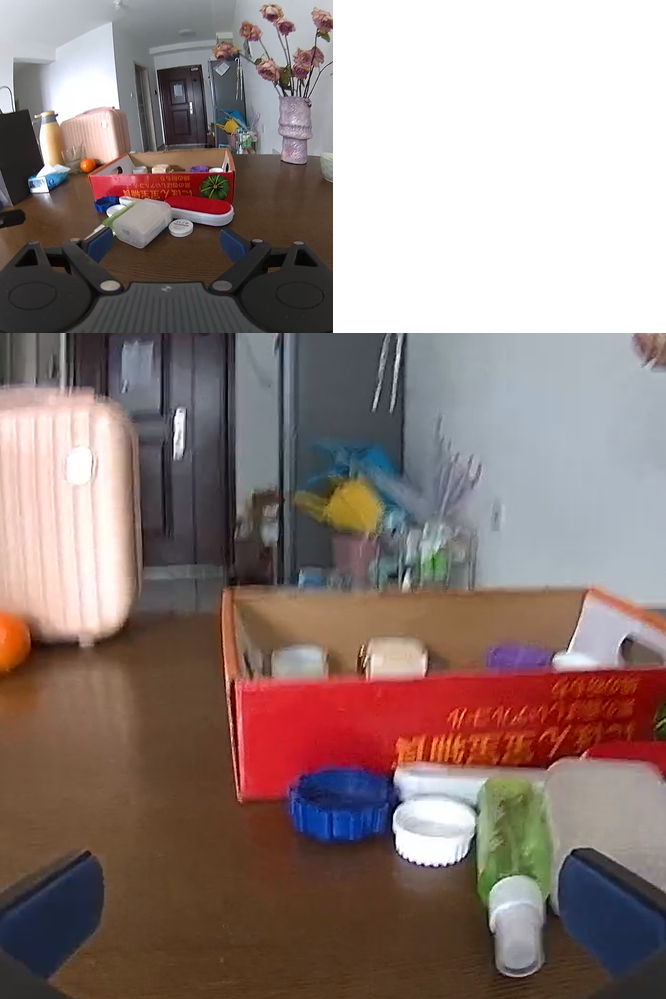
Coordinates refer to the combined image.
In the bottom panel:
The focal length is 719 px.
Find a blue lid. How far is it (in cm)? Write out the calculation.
Location: (342, 804)
Endpoints: (286, 806), (395, 806)
Apparent span = 395 - 286 = 109 px
Physical span ~ 5.4 cm
Depth = focal length * physical span / apparent span = 719 * 5.4 / 109 = 35.6 cm
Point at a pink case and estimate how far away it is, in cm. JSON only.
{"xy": [2, 521], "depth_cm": 61.0}
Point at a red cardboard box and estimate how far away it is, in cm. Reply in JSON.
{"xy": [471, 727], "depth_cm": 39.1}
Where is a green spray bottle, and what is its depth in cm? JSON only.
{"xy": [515, 866], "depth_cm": 28.6}
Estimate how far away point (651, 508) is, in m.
1.29
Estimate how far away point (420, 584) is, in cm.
222.2
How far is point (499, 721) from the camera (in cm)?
39.2
